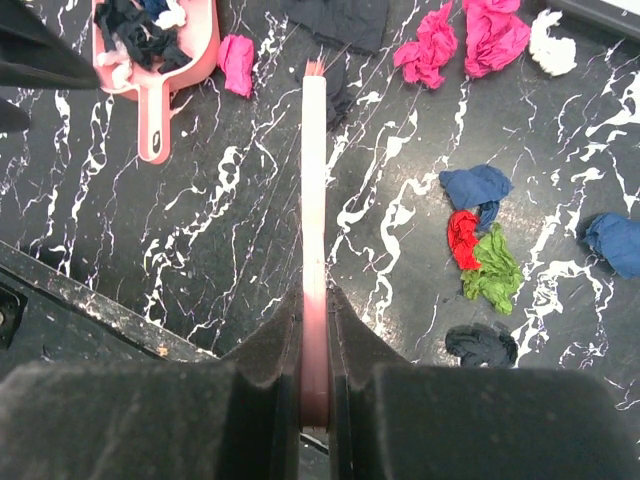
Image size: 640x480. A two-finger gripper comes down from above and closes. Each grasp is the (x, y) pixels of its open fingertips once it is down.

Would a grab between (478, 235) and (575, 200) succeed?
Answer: No

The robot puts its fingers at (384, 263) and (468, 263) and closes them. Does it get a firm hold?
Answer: No

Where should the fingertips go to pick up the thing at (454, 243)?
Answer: [[435, 244], [518, 235]]

